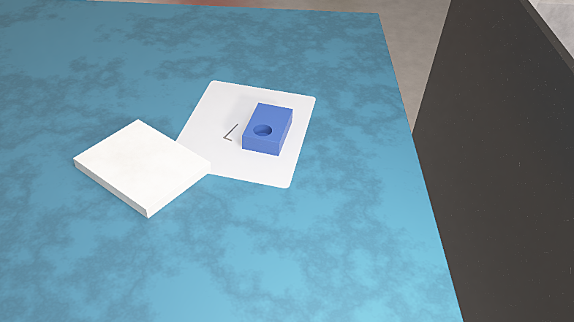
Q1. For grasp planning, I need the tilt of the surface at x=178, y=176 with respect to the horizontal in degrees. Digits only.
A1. 0

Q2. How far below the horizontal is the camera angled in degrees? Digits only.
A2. 42

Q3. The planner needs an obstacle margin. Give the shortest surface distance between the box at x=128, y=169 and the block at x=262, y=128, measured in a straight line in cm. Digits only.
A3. 9

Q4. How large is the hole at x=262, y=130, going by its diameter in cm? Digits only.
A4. 4

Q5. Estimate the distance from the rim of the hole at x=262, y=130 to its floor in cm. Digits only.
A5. 2

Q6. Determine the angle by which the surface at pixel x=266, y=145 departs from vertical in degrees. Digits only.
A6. 0

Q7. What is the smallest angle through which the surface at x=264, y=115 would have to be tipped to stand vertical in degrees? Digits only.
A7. 90

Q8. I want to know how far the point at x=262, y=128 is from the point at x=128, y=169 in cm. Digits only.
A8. 28

